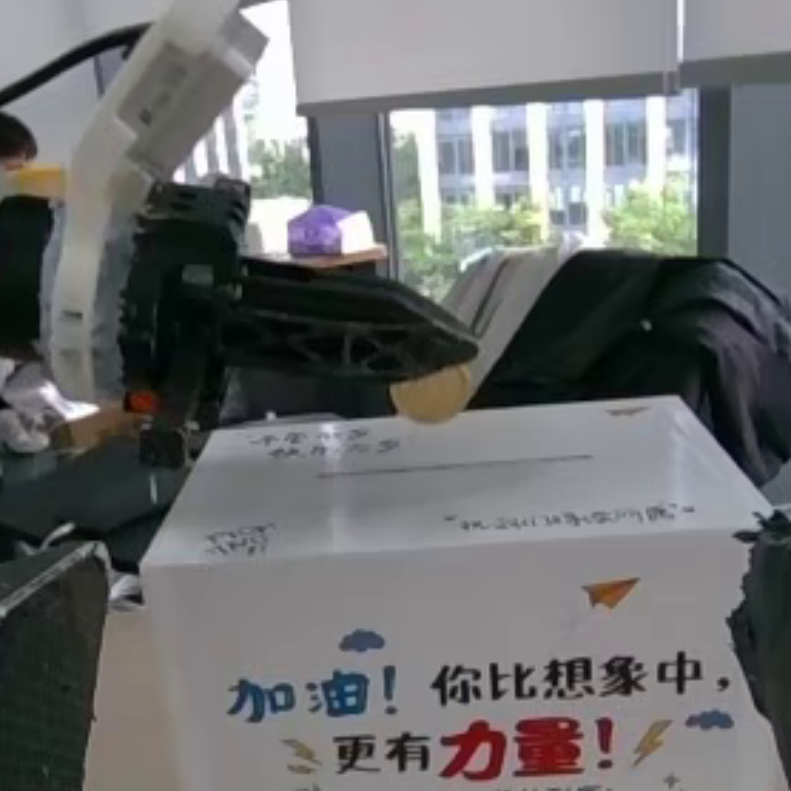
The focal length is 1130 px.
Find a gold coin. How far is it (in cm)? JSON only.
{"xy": [433, 391], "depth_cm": 35.9}
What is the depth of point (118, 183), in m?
0.294
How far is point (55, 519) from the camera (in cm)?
88.5
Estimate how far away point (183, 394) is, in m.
0.328
